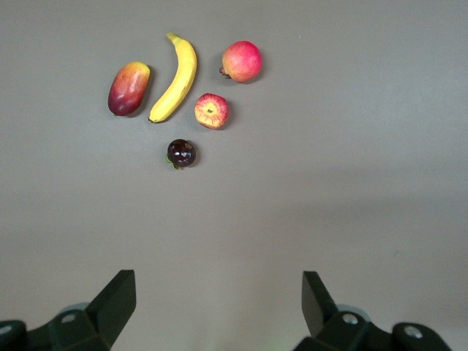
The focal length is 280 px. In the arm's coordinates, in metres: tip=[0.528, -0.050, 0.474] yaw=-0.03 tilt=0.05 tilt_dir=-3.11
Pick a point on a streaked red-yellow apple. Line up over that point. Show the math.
Streaked red-yellow apple: pixel (211, 112)
Spot straight below the gripper: (242, 186)
Error right in the image ≈ -0.056 m
Error up in the image ≈ 0.158 m
Image right, in the arm's axes = (cos(yaw), sin(yaw)) = (cos(-0.03), sin(-0.03)) = (1.000, -0.030)
Image up, in the arm's axes = (-sin(yaw), cos(yaw)) = (0.030, 1.000)
Move = error right × image right + error up × image up = -0.056 × (1.000, -0.030) + 0.158 × (0.030, 1.000) = (-0.051, 0.160) m
New position = tip + move = (0.528, -0.050) + (-0.051, 0.160) = (0.477, 0.110) m
Length of the move = √((-0.051)² + 0.160²) = 0.168 m
Lined up before the move (within 0.02 m)? 0.168 ≥ 0.02, so no
